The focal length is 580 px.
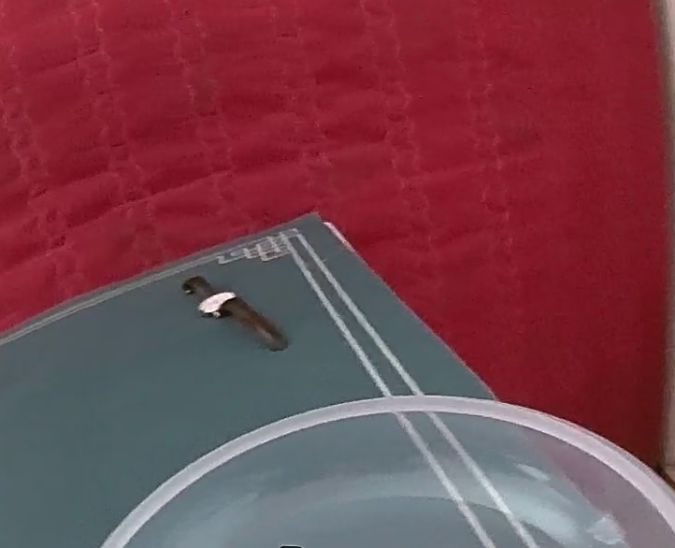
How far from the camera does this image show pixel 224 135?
605 mm

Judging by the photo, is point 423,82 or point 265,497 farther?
point 423,82

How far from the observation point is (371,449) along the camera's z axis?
23.9cm

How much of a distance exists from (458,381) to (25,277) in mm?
516

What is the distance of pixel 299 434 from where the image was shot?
239mm

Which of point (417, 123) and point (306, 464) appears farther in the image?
point (417, 123)

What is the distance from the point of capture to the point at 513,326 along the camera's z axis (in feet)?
2.43

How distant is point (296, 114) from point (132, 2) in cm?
22.4

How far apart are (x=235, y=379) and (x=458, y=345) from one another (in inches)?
17.05

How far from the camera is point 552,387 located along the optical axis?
78.7 cm

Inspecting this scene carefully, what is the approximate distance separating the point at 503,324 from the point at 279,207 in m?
0.33

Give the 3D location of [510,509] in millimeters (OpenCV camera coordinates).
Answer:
(69, 93, 210)

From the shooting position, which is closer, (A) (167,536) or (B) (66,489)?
(A) (167,536)

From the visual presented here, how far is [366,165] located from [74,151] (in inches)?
12.69

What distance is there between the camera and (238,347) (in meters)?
0.40

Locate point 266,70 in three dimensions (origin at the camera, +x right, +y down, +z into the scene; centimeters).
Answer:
(-7.8, -22.0, 59.3)

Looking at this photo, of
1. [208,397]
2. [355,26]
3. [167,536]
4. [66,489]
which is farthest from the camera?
[355,26]

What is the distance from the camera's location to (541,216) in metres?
0.71

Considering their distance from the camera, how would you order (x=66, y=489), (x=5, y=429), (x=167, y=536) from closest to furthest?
(x=167, y=536), (x=66, y=489), (x=5, y=429)

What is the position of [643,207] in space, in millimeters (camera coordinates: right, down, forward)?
(424, -114, 738)

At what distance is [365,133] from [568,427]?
485mm

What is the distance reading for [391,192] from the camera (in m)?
0.66

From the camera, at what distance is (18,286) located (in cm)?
59.4
